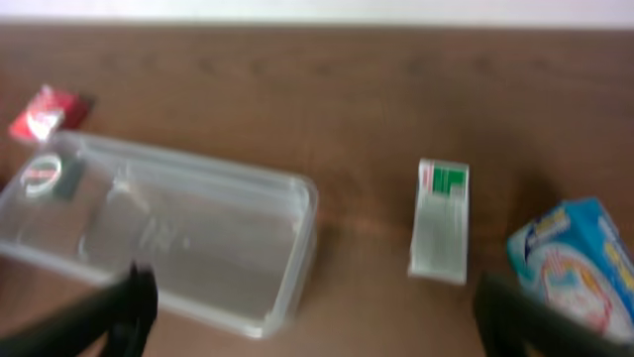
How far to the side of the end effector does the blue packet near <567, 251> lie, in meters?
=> Right 0.192 m
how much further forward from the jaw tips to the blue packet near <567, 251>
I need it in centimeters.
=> 12.7 cm
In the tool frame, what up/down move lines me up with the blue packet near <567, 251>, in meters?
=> Down 0.081 m
